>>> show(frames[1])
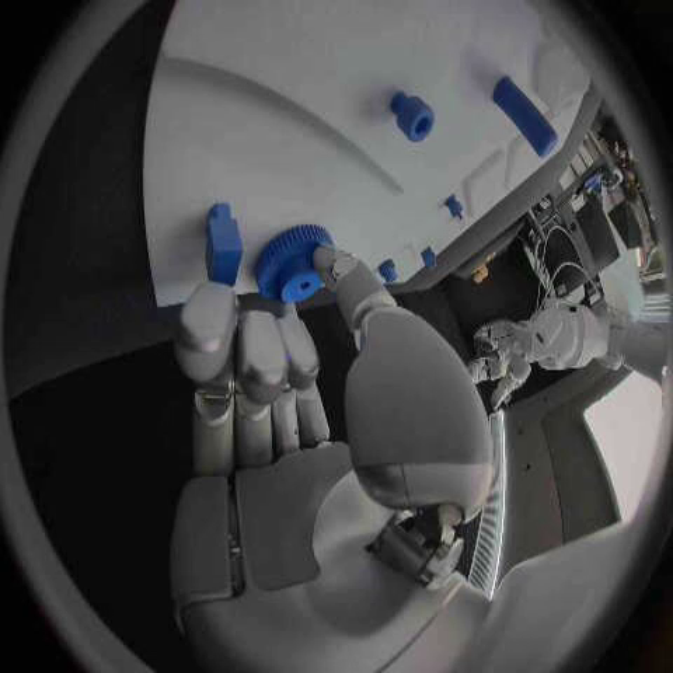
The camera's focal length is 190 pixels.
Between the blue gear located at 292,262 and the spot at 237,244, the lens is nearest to the spot at 237,244.
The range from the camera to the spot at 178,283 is 9.3 centimeters.
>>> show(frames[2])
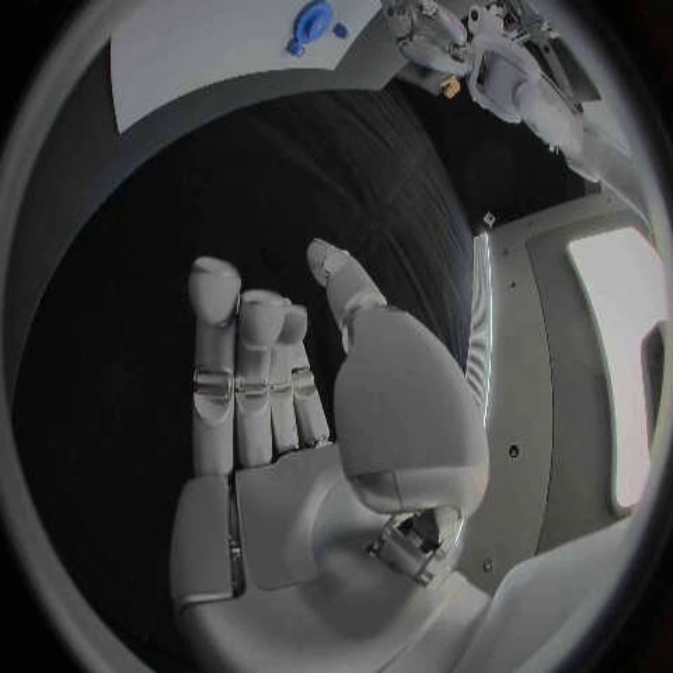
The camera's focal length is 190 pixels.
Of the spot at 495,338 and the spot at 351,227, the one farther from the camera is the spot at 495,338.
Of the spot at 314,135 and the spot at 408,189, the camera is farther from the spot at 408,189.
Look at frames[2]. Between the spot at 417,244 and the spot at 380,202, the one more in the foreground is the spot at 380,202.
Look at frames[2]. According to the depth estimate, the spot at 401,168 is 121.2 centimeters from the camera.
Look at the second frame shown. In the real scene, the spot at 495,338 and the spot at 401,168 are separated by 150.5 centimeters, point to point.
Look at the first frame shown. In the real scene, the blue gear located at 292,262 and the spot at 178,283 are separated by 7.4 centimeters, point to point.
